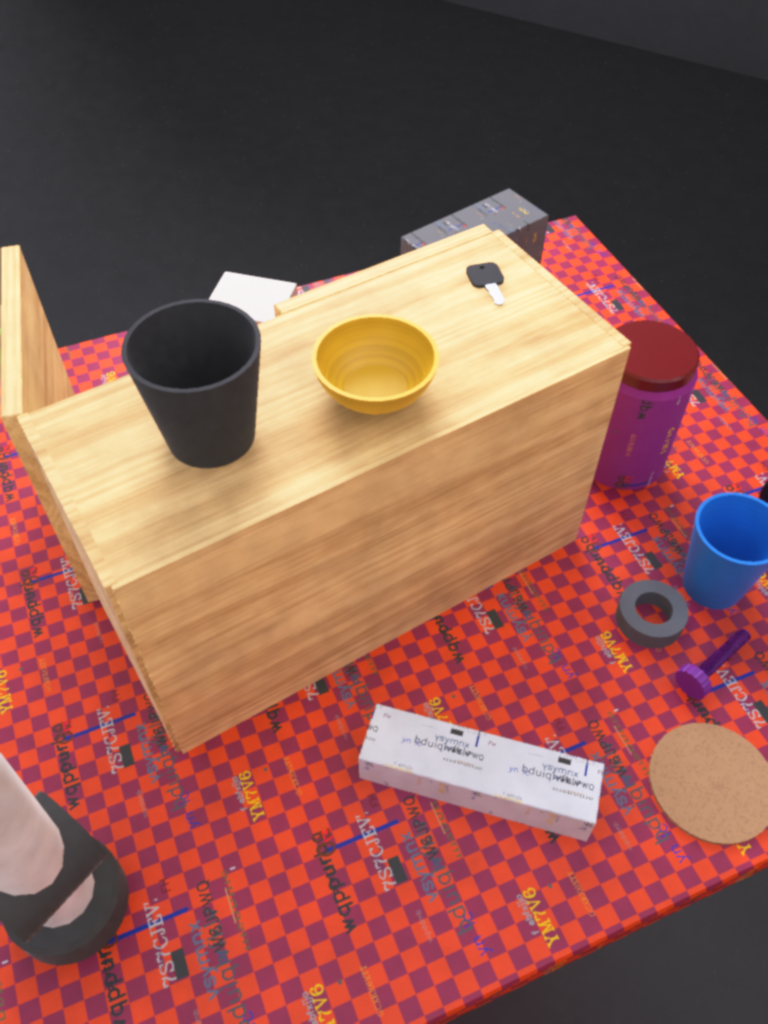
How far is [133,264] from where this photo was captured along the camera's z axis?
8.437 ft

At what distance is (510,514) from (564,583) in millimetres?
115

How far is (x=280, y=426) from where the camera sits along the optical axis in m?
0.61

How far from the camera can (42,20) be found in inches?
138.30

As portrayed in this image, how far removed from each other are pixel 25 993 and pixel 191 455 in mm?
379

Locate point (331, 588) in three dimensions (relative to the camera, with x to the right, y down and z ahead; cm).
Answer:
(-3.8, 5.6, 65.9)

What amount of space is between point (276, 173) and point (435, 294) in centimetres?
237.8

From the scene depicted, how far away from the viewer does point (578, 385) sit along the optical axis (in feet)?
2.14

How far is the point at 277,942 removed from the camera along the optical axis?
62.6 centimetres

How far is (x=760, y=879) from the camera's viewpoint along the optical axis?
153.6cm

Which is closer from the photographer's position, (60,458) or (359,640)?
(60,458)

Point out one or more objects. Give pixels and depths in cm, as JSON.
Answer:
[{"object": "coaster", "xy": [710, 783], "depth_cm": 69.2}]

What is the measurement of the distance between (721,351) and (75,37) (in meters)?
2.69

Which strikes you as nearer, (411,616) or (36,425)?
(36,425)

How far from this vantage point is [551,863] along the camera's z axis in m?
0.66

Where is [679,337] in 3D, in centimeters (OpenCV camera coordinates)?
(25.9, -15.3, 79.5)

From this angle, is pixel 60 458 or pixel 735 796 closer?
pixel 60 458

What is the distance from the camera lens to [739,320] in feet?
7.96
